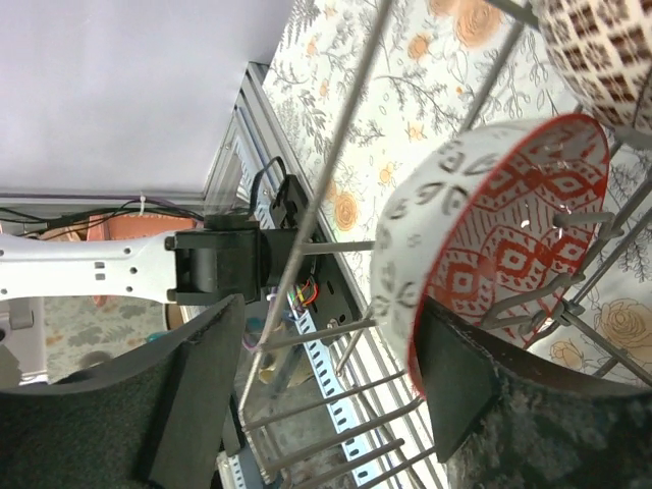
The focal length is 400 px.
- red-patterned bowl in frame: 1.
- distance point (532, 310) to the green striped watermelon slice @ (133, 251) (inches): Green striped watermelon slice not visible.
